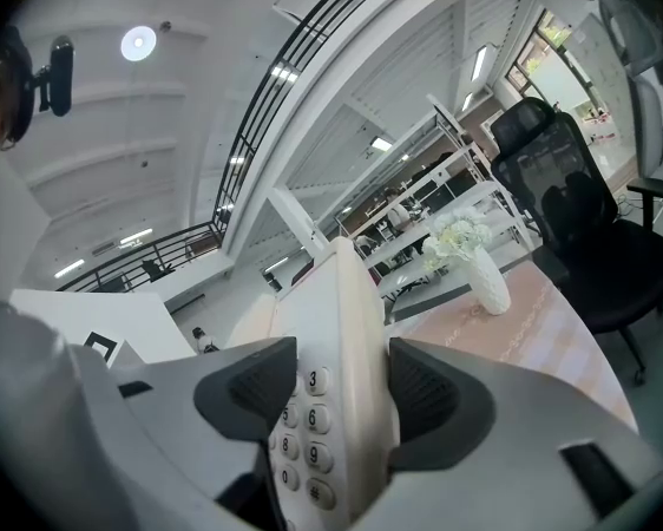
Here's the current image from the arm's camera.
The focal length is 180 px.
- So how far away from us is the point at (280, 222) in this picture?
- 14.0 ft
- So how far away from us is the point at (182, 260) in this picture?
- 11.8 ft
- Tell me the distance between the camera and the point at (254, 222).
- 9.2 ft
